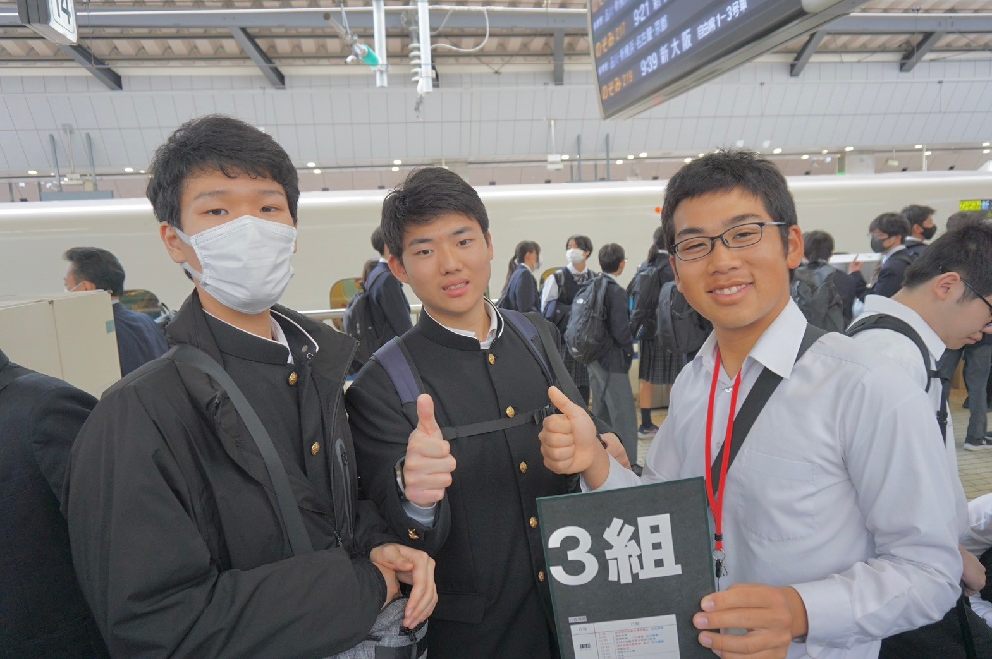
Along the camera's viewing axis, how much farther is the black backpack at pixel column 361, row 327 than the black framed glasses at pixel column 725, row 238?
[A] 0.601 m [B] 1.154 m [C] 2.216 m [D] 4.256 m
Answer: C
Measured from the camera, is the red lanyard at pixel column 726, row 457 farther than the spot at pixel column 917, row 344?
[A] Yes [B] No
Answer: B
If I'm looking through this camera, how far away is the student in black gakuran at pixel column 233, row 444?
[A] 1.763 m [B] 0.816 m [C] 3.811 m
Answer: B
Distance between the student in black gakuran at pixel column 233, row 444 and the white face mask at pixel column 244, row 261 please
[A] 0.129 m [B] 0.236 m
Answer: B
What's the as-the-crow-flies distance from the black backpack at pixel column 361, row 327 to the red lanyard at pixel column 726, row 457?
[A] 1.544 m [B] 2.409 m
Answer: B
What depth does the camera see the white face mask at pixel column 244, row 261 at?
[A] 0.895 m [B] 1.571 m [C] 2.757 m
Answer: A
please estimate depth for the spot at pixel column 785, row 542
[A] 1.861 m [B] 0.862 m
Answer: B
